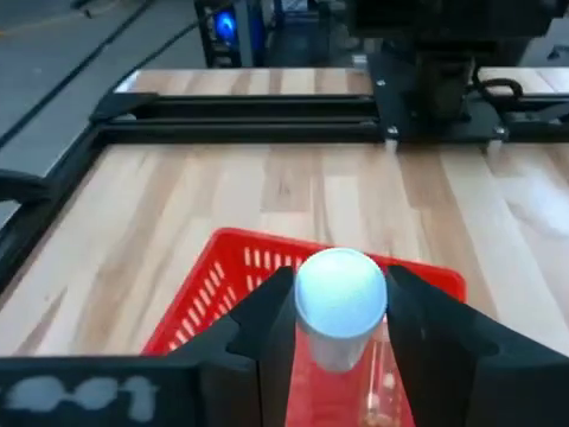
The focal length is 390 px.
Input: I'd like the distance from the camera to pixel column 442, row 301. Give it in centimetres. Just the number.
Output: 7.7
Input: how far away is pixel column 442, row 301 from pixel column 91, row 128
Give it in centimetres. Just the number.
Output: 43.7
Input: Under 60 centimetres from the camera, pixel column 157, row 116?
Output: yep
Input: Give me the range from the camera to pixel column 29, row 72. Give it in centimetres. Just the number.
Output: 257.1
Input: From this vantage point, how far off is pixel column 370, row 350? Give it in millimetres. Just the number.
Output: 230
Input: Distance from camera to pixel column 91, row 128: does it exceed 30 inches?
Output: nope
